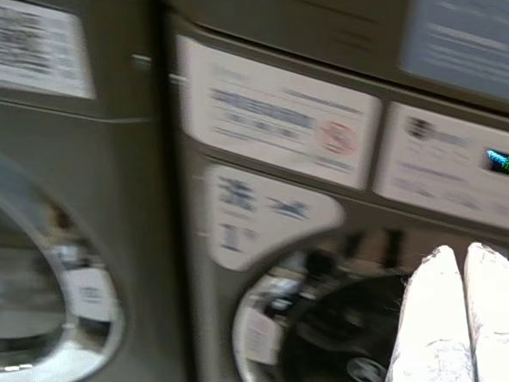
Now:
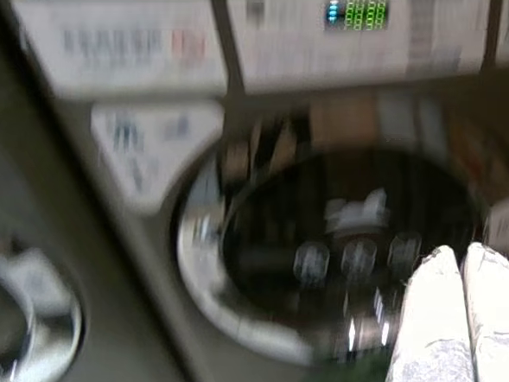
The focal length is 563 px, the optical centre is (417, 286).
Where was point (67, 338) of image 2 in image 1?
[97, 347]
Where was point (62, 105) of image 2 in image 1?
[187, 144]
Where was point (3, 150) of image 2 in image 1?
[113, 164]
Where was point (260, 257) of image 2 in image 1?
[316, 338]
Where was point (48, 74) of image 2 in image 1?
[186, 115]
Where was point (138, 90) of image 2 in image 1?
[268, 159]
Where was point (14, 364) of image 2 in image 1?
[37, 353]
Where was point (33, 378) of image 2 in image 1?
[50, 371]
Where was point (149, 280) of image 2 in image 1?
[200, 324]
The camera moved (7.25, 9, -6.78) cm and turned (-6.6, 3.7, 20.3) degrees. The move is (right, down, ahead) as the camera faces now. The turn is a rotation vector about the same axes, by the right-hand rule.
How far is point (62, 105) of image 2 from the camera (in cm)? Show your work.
In image 1: (187, 144)
Lens distortion: too large to triangulate
Estimated depth ≈ 62.9 cm
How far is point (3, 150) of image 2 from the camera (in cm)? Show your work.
In image 1: (113, 164)
Lens distortion: too large to triangulate
Estimated depth ≈ 66.5 cm
